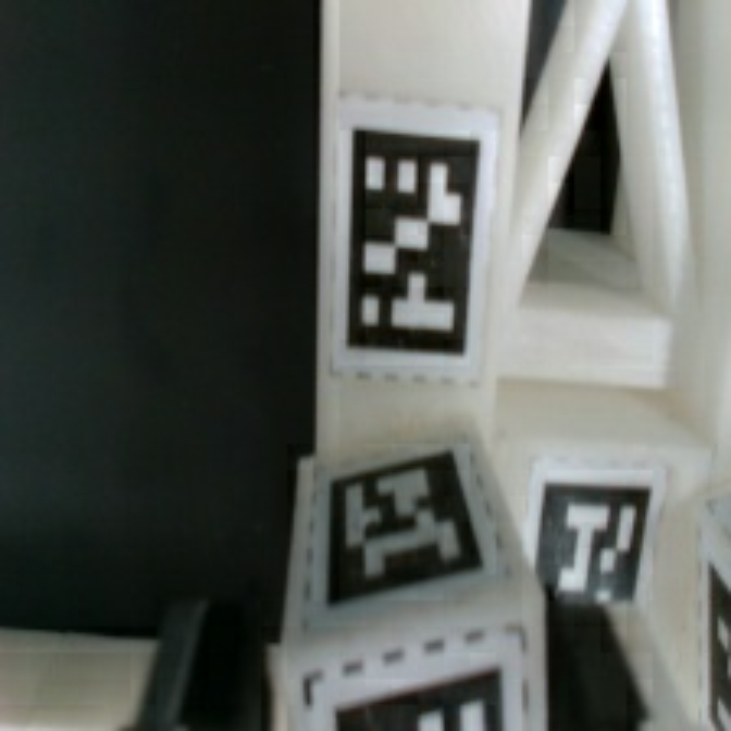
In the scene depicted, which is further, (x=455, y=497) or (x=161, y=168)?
(x=161, y=168)

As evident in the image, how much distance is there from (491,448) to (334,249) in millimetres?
37

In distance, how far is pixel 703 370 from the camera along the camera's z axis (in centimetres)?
10.2

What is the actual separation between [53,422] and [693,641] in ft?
0.66

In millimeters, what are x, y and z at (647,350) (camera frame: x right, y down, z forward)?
(56, -1, 105)

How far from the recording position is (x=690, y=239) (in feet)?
0.34

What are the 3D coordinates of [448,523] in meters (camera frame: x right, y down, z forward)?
(0.011, 0.013, 0.072)

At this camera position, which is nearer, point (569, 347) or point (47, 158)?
point (569, 347)

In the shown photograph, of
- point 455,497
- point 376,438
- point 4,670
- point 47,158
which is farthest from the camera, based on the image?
point 4,670

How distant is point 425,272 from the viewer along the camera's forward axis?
3.52 inches

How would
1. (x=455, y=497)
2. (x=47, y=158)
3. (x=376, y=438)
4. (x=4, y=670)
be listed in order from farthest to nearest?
(x=4, y=670) → (x=47, y=158) → (x=376, y=438) → (x=455, y=497)

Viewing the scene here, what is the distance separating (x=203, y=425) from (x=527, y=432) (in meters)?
0.13

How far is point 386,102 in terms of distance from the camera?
0.08 m

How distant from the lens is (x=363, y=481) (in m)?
0.08

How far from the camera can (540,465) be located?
99 millimetres

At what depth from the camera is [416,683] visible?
0.07 m

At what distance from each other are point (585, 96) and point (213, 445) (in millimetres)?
146

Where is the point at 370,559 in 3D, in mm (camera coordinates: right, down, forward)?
(0, 16, 75)

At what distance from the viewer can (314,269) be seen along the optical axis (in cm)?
18.3

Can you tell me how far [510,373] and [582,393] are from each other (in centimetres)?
1.5

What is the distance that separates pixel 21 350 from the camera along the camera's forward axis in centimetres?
18.3

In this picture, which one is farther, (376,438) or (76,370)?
(76,370)
